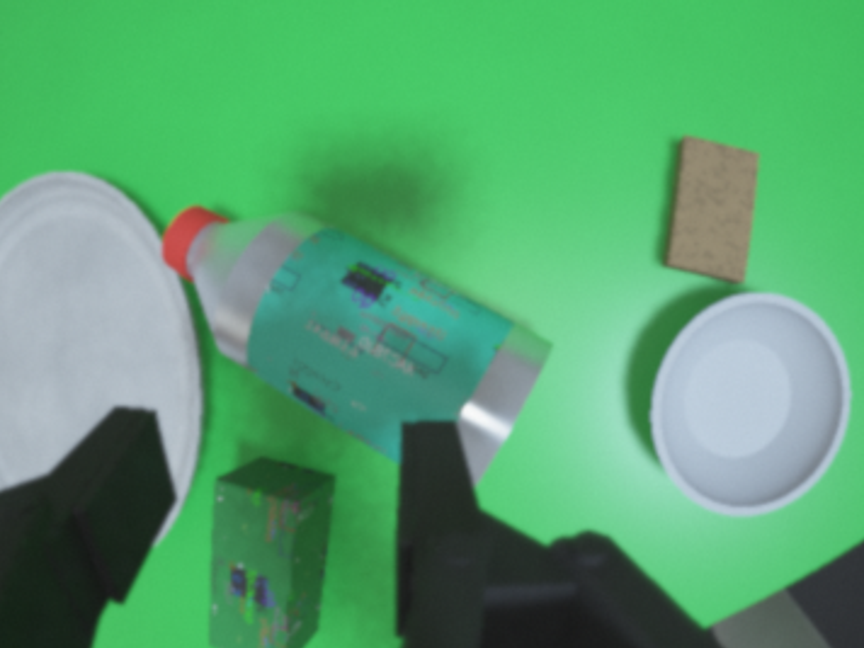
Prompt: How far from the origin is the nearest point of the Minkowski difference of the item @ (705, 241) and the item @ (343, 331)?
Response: ~0.056 m.

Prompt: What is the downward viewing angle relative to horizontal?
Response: ~79°.

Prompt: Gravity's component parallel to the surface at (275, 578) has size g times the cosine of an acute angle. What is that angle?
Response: ~89°.

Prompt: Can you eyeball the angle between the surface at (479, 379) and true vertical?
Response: ~66°.

